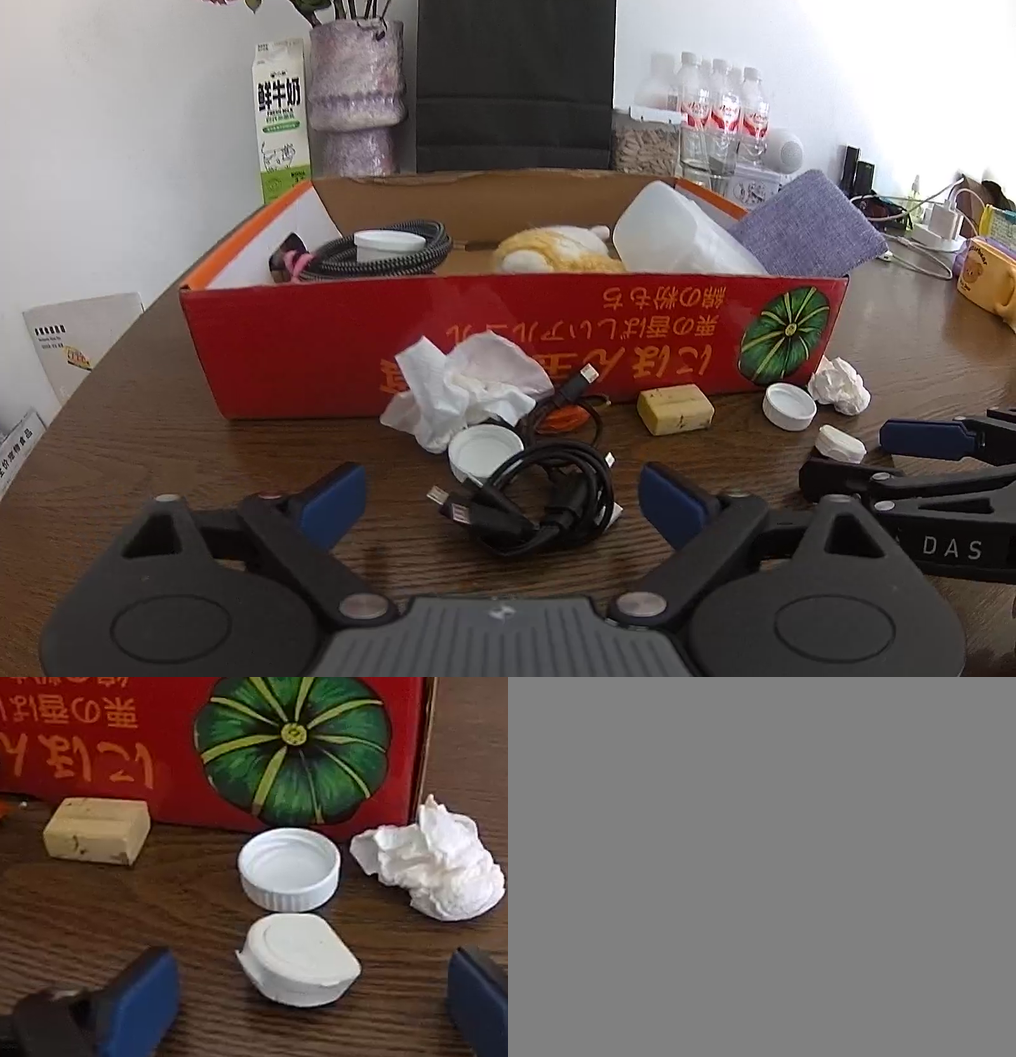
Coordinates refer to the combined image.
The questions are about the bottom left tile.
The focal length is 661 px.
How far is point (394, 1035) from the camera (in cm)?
15.6
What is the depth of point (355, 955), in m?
0.179
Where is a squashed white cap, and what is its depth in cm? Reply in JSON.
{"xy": [297, 959], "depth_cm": 16.1}
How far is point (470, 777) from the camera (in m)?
0.254
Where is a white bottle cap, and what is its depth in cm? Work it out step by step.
Pixel: (290, 869)
Opposite edges: (238, 870), (340, 870)
Span in the image = 340 - 238 = 102 px
Real span ≈ 3.0 cm
Depth = focal length · real span / span in the image = 661 · 3.0 / 102 = 19.4 cm
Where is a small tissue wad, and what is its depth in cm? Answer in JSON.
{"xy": [434, 859], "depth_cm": 18.6}
